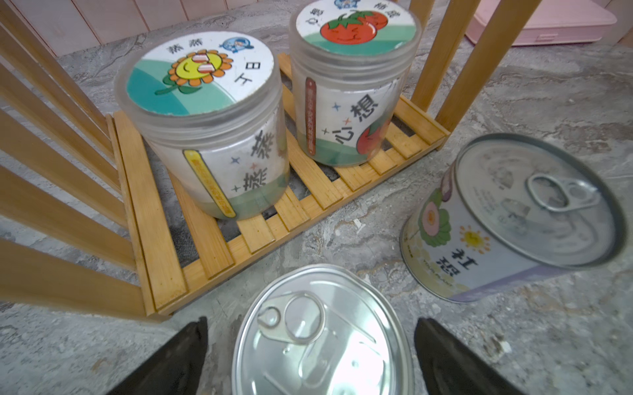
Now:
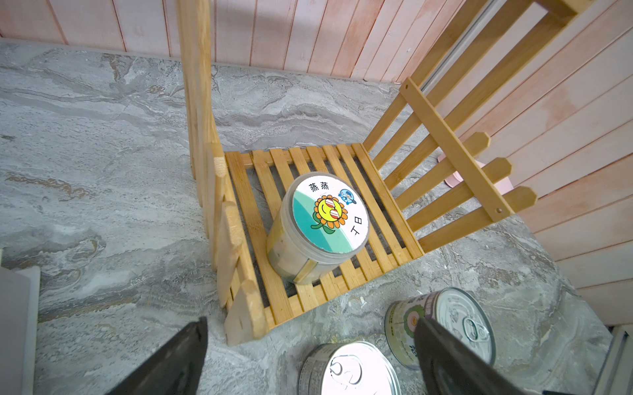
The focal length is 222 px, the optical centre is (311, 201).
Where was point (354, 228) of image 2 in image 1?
[243, 76]
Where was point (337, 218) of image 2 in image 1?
[210, 71]
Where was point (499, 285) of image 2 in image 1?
[611, 146]
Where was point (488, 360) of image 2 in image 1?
[608, 240]
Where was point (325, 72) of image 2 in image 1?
out of view
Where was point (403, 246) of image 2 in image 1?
[410, 134]
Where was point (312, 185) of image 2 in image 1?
[172, 47]
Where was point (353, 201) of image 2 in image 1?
[248, 47]
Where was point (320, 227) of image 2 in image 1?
[174, 89]
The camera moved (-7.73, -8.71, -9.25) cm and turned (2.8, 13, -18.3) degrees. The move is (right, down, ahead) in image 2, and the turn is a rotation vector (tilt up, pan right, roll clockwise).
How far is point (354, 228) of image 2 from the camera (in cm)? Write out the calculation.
In image 1: (243, 76)
Lens distortion: small, but non-square pixels can throw off triangulation
Estimated depth: about 19.7 cm
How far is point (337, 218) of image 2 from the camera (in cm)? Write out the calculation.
In image 1: (210, 71)
Lens distortion: small, but non-square pixels can throw off triangulation
Estimated depth: about 19.6 cm
